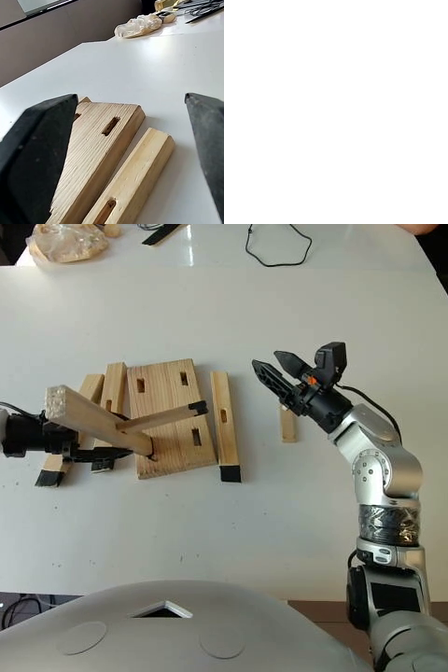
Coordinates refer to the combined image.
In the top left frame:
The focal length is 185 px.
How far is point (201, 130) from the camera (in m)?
0.08
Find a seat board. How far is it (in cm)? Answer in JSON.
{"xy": [98, 138], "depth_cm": 24.7}
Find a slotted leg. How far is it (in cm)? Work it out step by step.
Location: (128, 180)
Edge pixels: (117, 173), (148, 195)
Size in the image = √((148 - 117)² + (195 - 173)²) = 38 px
Real size ≈ 3.8 cm
Distance from the camera = focal length × real size / size in the image = 185 × 3.8 / 38 = 18.5 cm
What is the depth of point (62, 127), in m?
0.09
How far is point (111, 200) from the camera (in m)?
0.17
